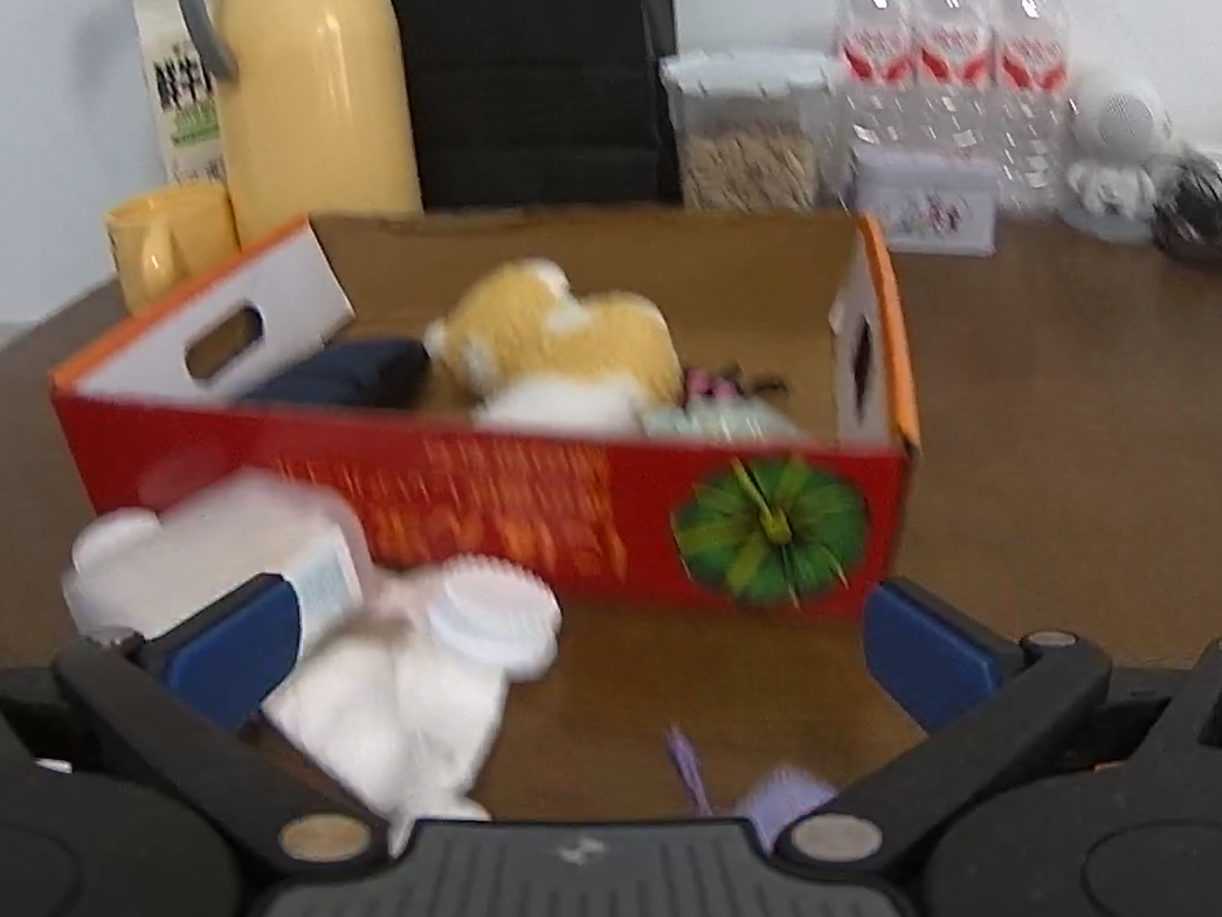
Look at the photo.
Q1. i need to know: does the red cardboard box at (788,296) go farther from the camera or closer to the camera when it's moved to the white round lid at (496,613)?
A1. closer

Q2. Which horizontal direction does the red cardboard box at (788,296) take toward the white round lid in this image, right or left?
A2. left

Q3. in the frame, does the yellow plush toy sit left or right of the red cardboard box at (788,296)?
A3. left

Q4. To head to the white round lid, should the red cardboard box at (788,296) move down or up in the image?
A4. down

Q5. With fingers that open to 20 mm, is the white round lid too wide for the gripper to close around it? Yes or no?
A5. yes

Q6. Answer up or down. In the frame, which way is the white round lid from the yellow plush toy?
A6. down

